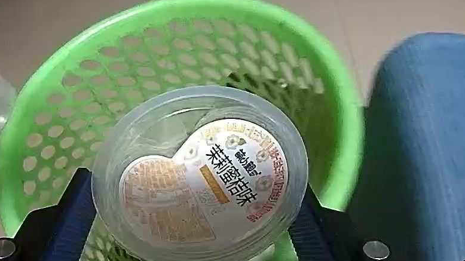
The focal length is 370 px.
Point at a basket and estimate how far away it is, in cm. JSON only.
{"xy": [161, 45], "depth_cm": 35.6}
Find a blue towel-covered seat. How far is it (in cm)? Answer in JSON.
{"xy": [462, 175], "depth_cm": 14.4}
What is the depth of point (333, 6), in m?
1.247
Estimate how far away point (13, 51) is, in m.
1.504
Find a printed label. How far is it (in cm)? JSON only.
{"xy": [227, 177], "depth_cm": 10.7}
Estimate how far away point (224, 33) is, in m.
0.332
